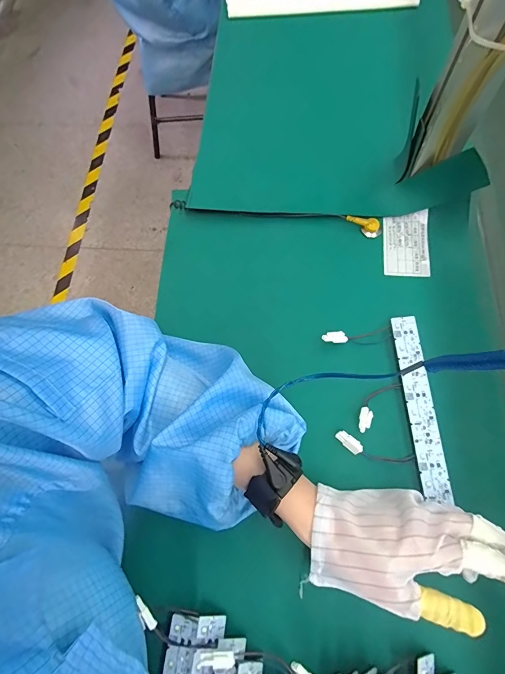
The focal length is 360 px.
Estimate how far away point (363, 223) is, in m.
0.432
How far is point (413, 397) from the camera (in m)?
0.339
